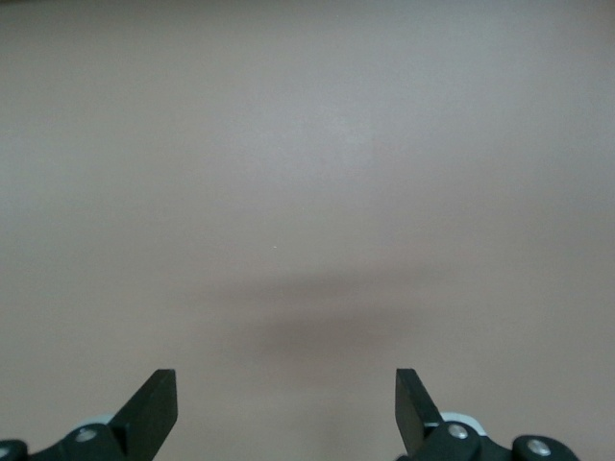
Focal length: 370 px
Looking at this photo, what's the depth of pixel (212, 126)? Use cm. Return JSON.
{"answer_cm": 59.6}

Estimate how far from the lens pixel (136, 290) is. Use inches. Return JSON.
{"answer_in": 25.0}

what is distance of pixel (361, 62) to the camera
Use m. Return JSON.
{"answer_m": 0.575}

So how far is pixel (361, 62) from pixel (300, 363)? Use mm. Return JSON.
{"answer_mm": 501}

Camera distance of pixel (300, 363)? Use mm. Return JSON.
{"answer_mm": 638}

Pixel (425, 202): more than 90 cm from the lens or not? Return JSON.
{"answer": false}

